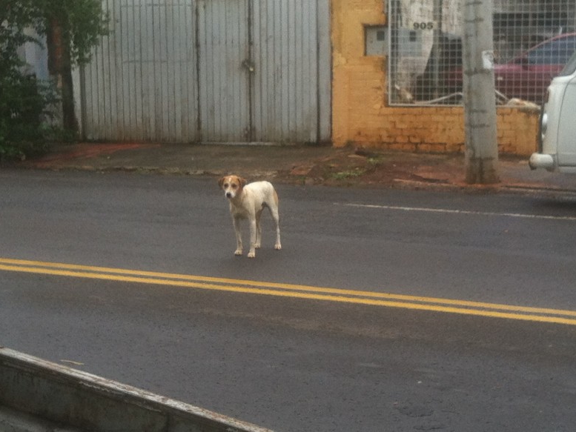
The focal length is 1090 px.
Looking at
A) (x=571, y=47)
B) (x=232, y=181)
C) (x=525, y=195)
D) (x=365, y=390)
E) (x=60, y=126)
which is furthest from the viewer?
(x=60, y=126)

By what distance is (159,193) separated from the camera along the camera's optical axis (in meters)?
14.0

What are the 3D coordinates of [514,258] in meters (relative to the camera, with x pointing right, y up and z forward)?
(1.96, -0.37, 9.46)

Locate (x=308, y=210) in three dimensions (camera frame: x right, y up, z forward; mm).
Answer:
(228, 59, 12445)

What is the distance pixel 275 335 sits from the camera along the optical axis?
704 centimetres

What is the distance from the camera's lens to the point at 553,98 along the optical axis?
41.9 ft

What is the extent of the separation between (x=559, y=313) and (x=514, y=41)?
10567mm

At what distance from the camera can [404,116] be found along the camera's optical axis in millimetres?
18079

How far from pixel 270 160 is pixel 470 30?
4317 mm

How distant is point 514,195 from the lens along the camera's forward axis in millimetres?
13821

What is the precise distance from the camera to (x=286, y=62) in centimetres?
1894

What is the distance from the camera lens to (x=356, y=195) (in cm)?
1387

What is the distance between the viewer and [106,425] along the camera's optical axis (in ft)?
16.2

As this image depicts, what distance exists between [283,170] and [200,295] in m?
8.33

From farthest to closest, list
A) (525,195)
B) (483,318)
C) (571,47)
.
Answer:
(571,47) > (525,195) > (483,318)

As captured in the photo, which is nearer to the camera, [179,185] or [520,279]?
[520,279]

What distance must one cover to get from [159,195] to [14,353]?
8606 mm

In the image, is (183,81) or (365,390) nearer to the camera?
(365,390)

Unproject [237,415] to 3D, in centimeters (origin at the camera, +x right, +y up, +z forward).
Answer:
(-26, -102, 558)

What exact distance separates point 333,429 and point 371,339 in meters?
1.56

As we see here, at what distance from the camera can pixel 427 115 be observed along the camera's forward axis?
1792 centimetres

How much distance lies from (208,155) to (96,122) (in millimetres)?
3397
